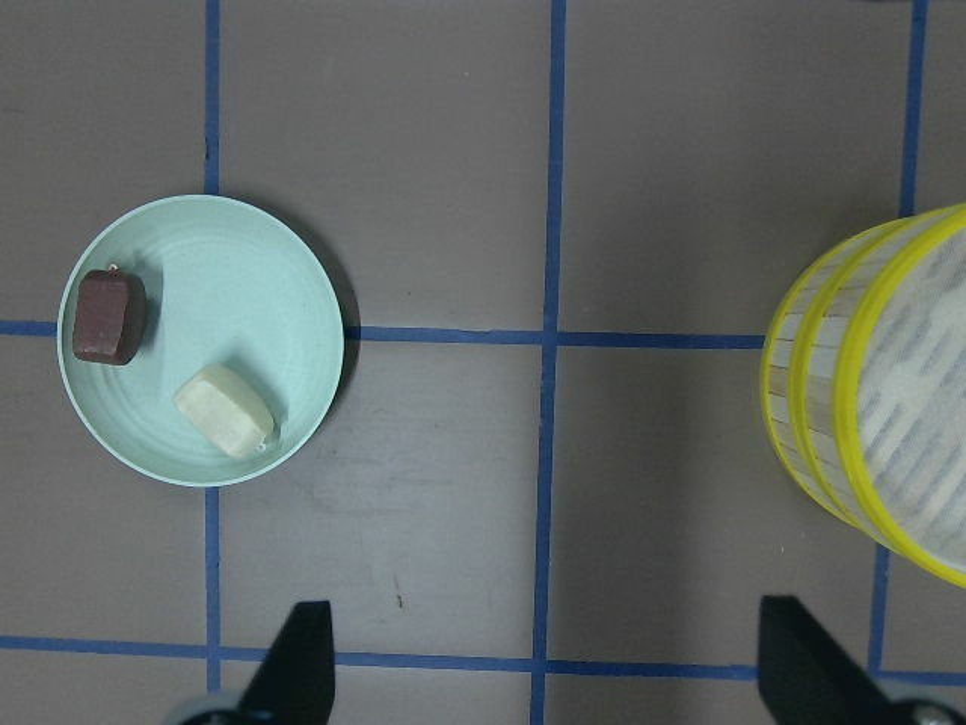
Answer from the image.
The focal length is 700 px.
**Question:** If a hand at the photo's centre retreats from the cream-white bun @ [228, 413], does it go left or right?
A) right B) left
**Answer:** A

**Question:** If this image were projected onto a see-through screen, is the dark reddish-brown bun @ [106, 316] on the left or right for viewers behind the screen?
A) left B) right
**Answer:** B

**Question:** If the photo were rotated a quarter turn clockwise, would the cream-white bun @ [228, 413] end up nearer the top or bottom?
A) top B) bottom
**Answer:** A

